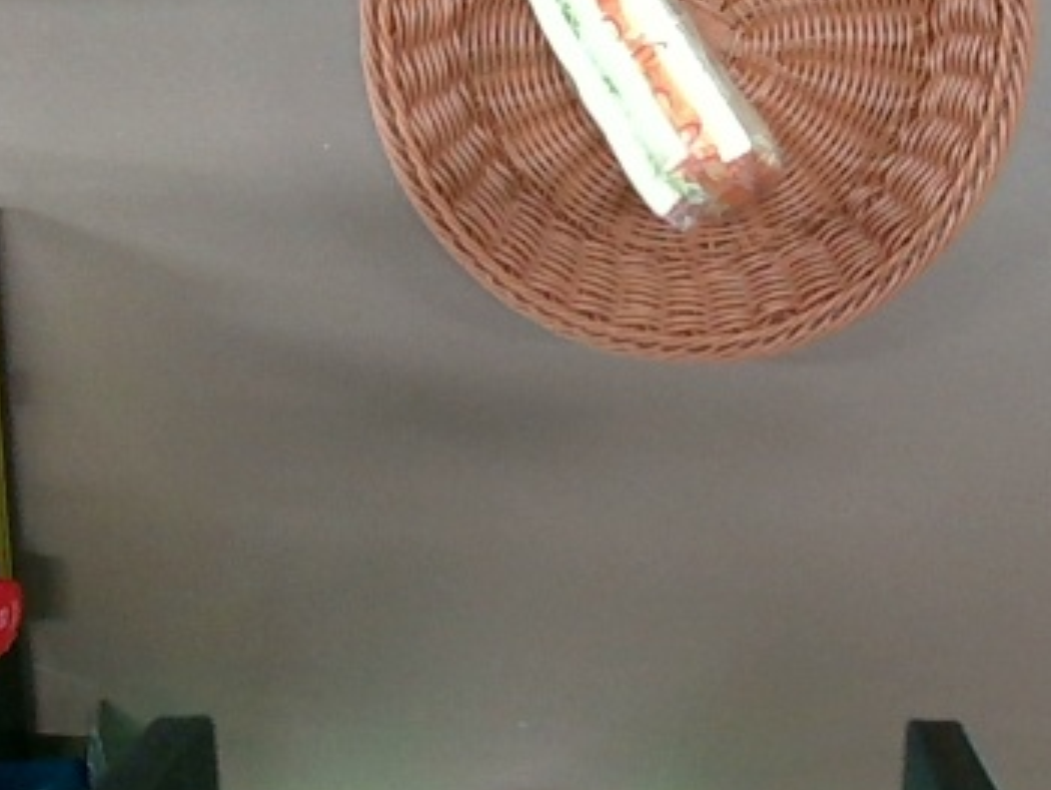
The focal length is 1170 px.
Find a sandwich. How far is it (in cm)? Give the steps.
Pixel: (650, 70)
Endpoints: (586, 107), (696, 29)
Span in the image = √((696 − 586)² + (107 − 29)²) = 135 px
Physical span ≈ 5.5 cm
Depth = focal length × physical span / span in the image = 1170 × 5.5 / 135 = 47.7 cm
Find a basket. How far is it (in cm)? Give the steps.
Pixel: (890, 199)
Endpoints: (361, 13), (1034, 13)
Span in the image = 1034 − 361 = 673 px
Physical span ≈ 29.2 cm
Depth = focal length × physical span / span in the image = 1170 × 29.2 / 673 = 50.8 cm
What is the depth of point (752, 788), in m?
0.714
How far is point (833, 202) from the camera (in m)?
0.574
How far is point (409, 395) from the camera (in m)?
0.626
